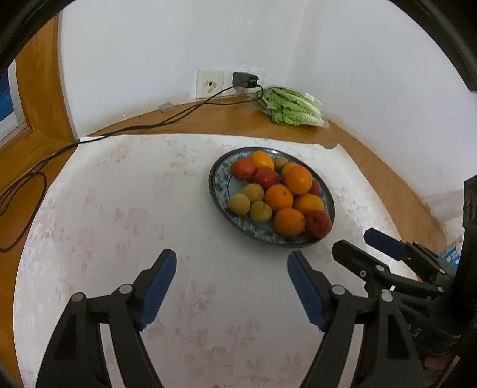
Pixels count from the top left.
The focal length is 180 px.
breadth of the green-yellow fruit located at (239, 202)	0.024 m
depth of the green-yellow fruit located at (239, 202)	0.196 m
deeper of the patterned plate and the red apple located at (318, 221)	The patterned plate
